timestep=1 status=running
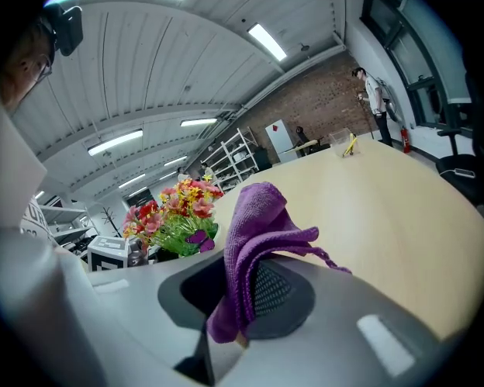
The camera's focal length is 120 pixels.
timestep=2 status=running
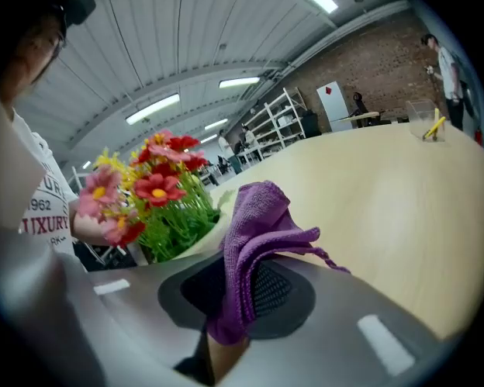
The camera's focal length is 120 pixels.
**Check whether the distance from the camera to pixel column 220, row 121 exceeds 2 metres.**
yep

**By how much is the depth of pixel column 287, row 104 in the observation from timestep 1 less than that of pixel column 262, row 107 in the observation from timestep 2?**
1.28 metres

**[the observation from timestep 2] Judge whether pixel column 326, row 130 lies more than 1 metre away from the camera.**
yep

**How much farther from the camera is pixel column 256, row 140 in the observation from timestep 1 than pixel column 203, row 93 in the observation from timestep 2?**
1.42 metres

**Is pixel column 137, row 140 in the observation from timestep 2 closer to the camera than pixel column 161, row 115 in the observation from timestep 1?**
nope

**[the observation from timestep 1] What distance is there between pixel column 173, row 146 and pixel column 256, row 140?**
about 3.25 metres

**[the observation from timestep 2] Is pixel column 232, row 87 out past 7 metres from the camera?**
nope

